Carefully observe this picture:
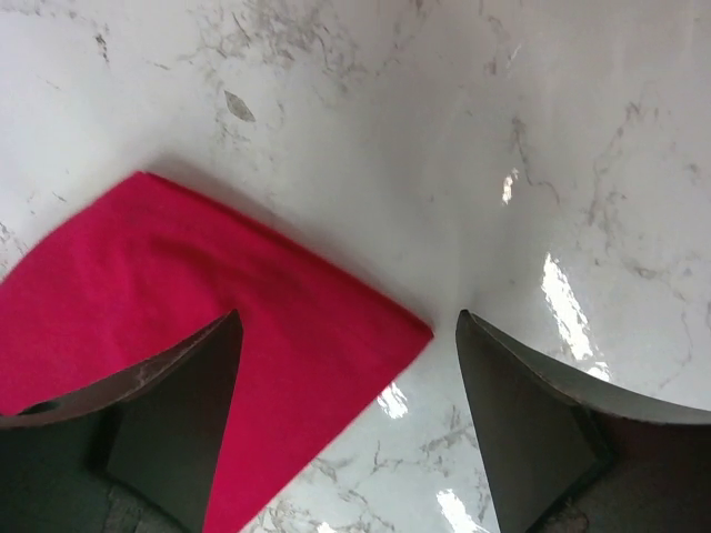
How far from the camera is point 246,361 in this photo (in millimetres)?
174

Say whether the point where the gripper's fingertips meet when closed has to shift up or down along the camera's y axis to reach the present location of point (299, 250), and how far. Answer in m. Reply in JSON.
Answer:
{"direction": "up", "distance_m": 0.027}

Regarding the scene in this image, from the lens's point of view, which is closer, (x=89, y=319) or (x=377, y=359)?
(x=377, y=359)

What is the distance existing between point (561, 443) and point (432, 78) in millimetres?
107

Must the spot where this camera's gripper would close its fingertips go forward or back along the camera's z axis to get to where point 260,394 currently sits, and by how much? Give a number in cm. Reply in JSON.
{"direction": "forward", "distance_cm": 2.9}

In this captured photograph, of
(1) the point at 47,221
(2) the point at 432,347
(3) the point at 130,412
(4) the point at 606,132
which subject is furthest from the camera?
(1) the point at 47,221

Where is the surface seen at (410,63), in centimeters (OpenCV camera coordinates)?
(1.8, -6.2, 13.2)

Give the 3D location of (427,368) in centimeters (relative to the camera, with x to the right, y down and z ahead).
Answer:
(2.7, 3.7, 16.0)

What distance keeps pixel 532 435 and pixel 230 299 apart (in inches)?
4.67

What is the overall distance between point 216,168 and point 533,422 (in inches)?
5.08

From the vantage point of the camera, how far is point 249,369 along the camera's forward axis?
0.175 metres

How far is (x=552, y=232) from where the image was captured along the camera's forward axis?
137mm

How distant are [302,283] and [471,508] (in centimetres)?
11.3

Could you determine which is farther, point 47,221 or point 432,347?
point 47,221

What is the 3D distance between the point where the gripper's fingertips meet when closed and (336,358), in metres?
0.022

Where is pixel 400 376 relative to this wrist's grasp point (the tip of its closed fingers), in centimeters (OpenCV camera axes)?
(2.0, 2.0, 1.4)

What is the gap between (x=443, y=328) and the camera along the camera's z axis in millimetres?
154

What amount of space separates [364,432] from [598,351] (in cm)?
9.1

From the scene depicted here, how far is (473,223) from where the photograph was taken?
0.142 m

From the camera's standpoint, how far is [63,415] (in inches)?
2.67

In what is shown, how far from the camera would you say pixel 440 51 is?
13.0 cm

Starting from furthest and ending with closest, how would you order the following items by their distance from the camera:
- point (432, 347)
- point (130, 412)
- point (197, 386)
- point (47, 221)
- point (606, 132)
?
point (47, 221) > point (432, 347) > point (606, 132) > point (197, 386) > point (130, 412)

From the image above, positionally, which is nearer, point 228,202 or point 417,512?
point 228,202

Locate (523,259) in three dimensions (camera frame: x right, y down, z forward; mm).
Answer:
(56, -3, 141)

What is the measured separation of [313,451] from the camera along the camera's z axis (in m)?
0.181

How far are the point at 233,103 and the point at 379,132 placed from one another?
51 millimetres

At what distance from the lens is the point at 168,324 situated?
17.7 centimetres
